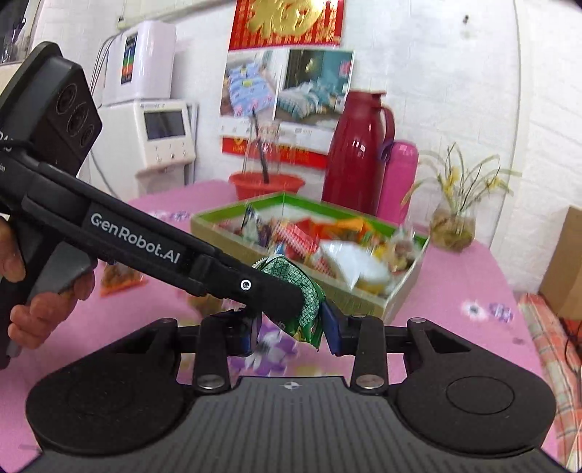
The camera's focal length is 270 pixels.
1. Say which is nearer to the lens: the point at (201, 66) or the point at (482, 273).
the point at (482, 273)
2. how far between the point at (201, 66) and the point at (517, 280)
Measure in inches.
46.3 inches
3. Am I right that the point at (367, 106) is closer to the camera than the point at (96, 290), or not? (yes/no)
no
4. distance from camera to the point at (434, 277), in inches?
15.6 inches
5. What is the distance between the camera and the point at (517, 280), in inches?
21.4 inches
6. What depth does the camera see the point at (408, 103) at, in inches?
22.0 inches
